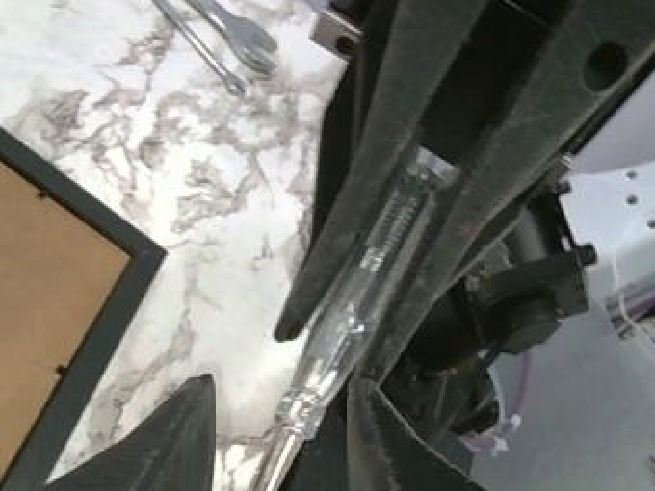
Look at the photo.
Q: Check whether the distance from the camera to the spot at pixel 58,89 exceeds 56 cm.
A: nope
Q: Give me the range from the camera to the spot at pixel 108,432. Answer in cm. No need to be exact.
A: Approximately 35 cm.
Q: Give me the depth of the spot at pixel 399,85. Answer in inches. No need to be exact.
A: I'd say 6 in.
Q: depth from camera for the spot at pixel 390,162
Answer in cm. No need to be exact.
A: Roughly 16 cm.
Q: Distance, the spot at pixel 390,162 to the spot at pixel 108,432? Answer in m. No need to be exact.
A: Estimated: 0.25 m.
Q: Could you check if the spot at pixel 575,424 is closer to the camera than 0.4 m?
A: nope
